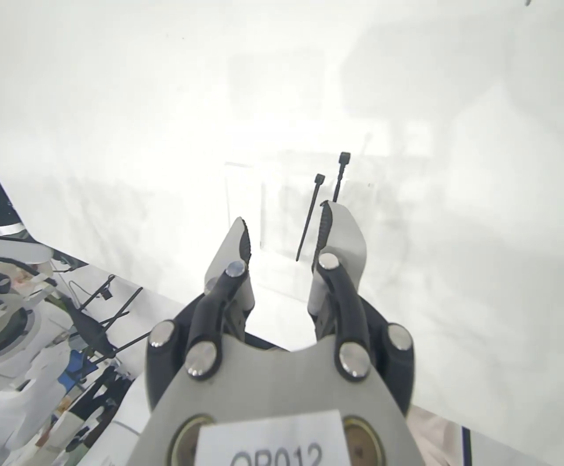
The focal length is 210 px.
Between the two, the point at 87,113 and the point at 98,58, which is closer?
the point at 98,58

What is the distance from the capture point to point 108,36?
0.578 ft

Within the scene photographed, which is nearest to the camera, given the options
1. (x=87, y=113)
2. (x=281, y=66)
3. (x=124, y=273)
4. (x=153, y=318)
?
(x=281, y=66)

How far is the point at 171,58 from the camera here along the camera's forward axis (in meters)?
0.16

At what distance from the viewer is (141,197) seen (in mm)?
248

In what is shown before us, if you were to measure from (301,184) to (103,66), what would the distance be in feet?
0.76

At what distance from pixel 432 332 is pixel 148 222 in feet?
1.08

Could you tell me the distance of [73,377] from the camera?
1.61m

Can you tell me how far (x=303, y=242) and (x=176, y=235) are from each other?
16.9 centimetres

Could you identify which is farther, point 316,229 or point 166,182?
point 166,182

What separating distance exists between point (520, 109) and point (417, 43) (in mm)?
60

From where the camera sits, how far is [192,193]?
8.17 inches

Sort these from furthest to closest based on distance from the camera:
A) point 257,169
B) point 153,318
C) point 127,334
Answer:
point 127,334 > point 153,318 > point 257,169

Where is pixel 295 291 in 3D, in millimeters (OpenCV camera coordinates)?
(11, 69, 198)

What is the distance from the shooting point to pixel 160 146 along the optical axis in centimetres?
20.2

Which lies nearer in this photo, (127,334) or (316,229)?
(316,229)

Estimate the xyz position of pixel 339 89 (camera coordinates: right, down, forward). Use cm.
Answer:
(3.3, -8.2, 12.3)

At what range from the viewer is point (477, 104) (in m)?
0.10

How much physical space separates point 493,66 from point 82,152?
41.2cm

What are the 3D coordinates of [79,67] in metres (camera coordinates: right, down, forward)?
(-0.218, -0.163, 0.204)

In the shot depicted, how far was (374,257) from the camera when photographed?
154 mm

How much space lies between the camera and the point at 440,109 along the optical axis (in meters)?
0.11

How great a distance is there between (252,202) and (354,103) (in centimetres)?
10.8
